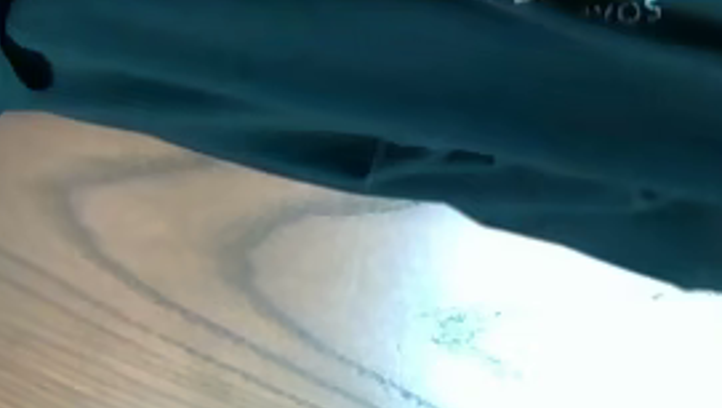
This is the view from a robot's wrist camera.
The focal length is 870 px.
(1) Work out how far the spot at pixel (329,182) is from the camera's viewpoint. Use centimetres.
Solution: 29.3cm
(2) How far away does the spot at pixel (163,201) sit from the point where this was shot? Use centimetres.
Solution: 35.3cm
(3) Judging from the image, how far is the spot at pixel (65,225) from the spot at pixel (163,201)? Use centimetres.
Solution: 6.1cm
